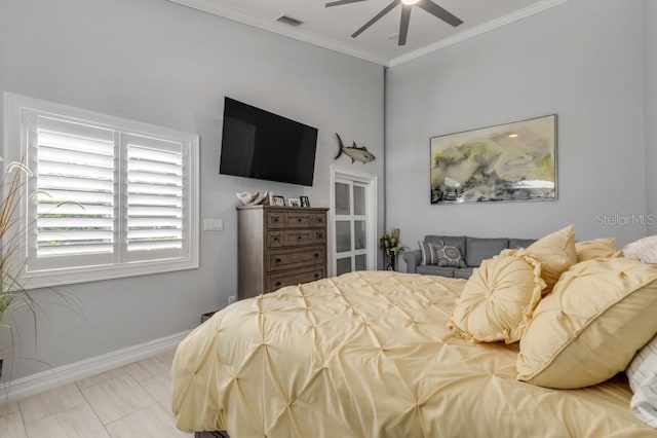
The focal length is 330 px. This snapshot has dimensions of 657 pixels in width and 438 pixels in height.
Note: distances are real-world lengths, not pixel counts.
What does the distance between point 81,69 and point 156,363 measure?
96.5 inches

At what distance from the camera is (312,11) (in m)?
3.85

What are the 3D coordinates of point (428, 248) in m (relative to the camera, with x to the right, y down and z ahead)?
(1.36, 0.40, 4.41)

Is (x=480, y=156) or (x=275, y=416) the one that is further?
(x=480, y=156)

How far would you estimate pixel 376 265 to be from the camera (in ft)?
17.6

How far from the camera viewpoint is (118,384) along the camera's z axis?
2400 mm

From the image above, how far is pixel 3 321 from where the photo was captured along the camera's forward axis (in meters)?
2.23

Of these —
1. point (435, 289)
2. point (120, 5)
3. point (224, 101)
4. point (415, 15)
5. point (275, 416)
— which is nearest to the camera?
point (275, 416)

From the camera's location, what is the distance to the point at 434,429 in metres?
0.90

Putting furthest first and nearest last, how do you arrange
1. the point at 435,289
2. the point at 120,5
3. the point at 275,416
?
the point at 120,5, the point at 435,289, the point at 275,416

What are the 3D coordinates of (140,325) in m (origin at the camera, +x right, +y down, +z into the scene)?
(-1.65, 0.93, 2.85)

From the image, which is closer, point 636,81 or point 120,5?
point 120,5

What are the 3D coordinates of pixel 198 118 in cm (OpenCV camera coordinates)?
(-130, -100, 325)

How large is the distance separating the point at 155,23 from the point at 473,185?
164 inches

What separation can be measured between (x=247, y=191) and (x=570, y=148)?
152 inches

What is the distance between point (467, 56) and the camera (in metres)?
4.67

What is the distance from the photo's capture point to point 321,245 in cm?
377

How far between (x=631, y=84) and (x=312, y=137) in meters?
3.58

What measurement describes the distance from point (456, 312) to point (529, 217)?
3.46 metres

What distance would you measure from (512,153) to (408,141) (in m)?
1.59

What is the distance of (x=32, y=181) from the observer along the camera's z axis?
2318mm

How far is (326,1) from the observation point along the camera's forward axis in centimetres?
368

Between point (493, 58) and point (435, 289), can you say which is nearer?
point (435, 289)
